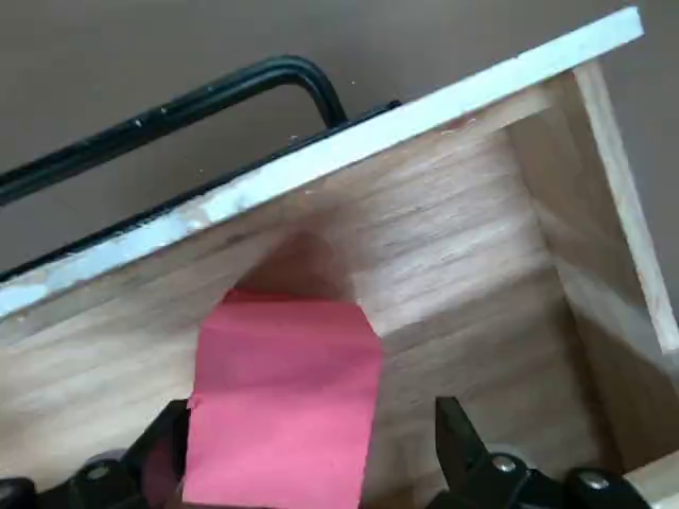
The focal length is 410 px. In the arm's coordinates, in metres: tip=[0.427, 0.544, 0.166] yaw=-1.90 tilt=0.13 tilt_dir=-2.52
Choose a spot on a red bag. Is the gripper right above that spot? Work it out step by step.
Red bag: at (272, 372)
Going straight down, the gripper lands at: (318, 400)
Gap right in the picture ≈ -0.015 m
Gap up in the picture ≈ 0.022 m
Picture right, in the arm's axes = (cos(yaw), sin(yaw)) = (cos(-1.90), sin(-1.90)) = (-0.323, -0.946)
Picture up, in the arm's axes = (-sin(yaw), cos(yaw)) = (0.946, -0.323)
Move = gap right × picture right + gap up × picture up = -0.015 × (-0.323, -0.946) + 0.022 × (0.946, -0.323) = (0.026, 0.007) m
New position = tip + move = (0.427, 0.544) + (0.026, 0.007) = (0.453, 0.551) m
Distance to move = √(0.026² + 0.007²) = 0.027 m
Lined up (within 0.02 m)? 0.027 ≥ 0.02, so no
